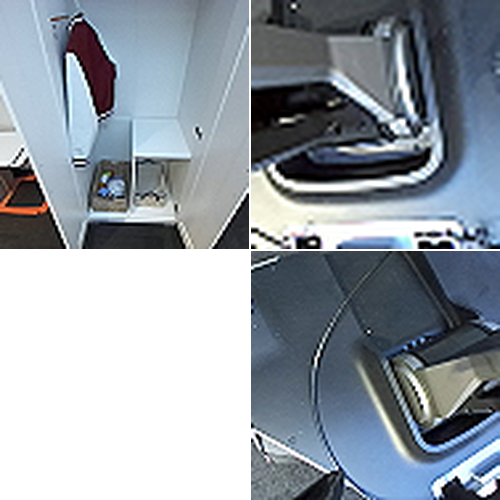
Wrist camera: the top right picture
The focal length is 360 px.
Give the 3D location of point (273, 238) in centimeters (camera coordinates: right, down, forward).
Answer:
(-13.5, 15.0, 47.5)

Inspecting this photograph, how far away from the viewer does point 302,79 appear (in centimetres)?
22.3

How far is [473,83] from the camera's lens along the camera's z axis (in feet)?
1.25

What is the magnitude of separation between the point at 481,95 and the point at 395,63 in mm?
113

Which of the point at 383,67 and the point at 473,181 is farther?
the point at 473,181

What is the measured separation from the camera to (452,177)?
394 mm

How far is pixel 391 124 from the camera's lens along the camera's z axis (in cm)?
33.5

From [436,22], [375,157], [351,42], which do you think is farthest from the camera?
[375,157]

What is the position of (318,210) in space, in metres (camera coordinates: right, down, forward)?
(-0.071, 0.107, 0.449)

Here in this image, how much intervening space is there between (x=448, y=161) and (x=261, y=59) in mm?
268

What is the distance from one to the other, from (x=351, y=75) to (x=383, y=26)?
9.3 cm

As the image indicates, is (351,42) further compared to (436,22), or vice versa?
(436,22)

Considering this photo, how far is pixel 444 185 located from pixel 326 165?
0.16 m

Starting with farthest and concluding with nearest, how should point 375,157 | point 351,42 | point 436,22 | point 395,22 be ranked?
point 375,157 > point 436,22 > point 395,22 > point 351,42

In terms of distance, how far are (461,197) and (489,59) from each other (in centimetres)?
15.2

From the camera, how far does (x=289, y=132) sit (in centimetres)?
20.7

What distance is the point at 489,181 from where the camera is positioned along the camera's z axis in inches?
15.06

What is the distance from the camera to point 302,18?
1.562 feet

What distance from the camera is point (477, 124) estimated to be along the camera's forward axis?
383 mm

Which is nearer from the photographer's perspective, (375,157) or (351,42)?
(351,42)

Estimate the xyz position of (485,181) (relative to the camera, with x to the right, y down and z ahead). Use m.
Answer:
(0.117, 0.060, 0.384)

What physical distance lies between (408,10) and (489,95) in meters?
0.14

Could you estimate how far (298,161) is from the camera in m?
0.46
